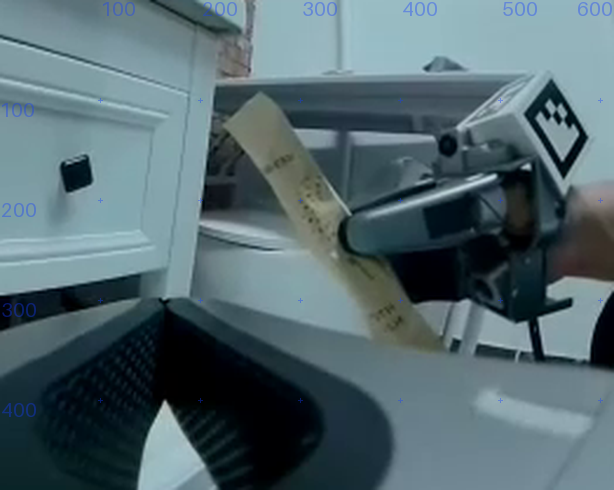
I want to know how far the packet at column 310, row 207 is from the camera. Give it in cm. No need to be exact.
23
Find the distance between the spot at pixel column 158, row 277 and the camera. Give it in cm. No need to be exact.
44
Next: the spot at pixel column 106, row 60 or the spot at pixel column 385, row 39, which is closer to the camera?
spot at pixel column 106, row 60
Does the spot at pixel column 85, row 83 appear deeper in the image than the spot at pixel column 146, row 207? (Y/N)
N.
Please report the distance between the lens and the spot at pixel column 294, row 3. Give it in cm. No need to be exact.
114
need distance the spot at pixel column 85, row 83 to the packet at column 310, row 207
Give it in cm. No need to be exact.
22
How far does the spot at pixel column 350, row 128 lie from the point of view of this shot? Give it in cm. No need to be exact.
96
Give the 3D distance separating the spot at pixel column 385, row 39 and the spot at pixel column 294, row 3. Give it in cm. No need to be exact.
37
